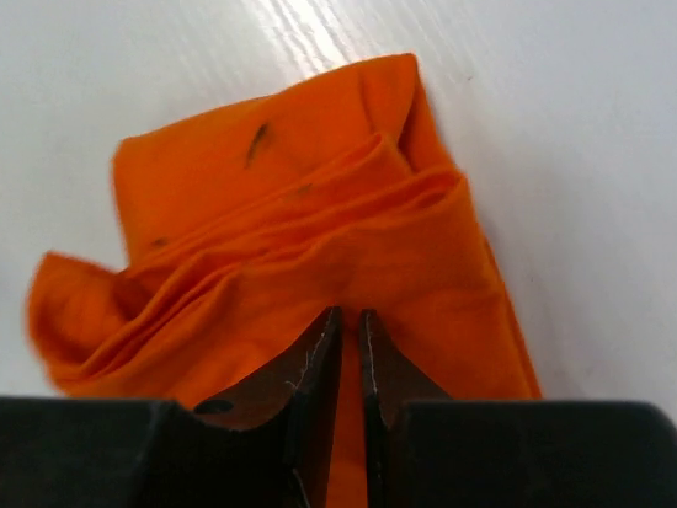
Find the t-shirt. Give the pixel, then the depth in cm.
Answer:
[321, 239], 13.6 cm

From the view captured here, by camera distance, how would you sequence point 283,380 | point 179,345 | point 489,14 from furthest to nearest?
point 489,14, point 179,345, point 283,380

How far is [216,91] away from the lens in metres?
0.19

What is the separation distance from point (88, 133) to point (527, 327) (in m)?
0.19

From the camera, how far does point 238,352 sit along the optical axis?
14.7cm

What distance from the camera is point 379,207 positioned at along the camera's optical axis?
0.14 m

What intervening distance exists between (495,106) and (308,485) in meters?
0.14

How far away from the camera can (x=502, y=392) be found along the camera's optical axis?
0.14 metres

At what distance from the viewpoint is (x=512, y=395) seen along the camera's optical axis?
144mm

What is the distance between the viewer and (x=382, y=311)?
0.14 meters

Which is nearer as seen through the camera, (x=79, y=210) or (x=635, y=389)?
(x=635, y=389)

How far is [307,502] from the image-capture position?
0.304ft

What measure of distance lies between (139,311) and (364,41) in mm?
121

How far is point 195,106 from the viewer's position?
0.627ft

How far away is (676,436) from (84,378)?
146mm

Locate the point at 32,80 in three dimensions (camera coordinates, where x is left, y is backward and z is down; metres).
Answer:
(0.123, -0.201, -0.070)

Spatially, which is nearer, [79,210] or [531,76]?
[531,76]

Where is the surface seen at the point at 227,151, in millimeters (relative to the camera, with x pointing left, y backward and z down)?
(33, -148, -31)
